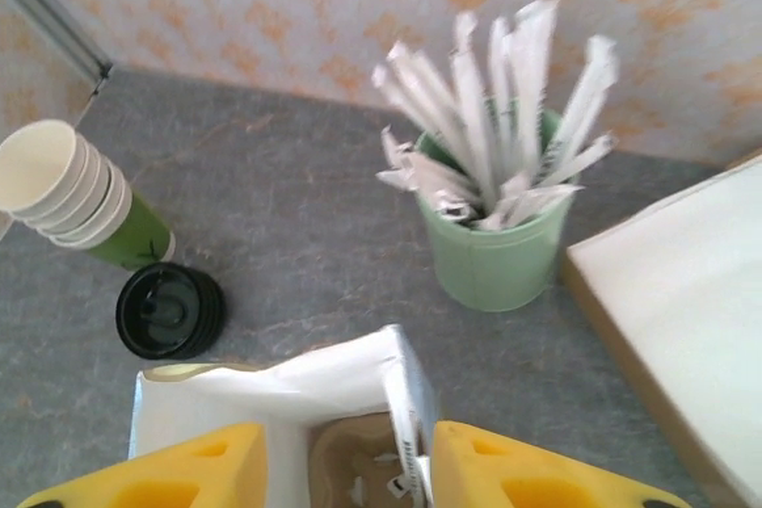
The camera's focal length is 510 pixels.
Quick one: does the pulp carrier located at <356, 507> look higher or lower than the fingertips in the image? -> Lower.
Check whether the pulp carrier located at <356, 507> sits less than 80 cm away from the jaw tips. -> Yes.
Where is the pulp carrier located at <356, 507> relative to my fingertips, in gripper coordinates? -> 0.6 cm right / 28.6 cm down / 20.6 cm forward.
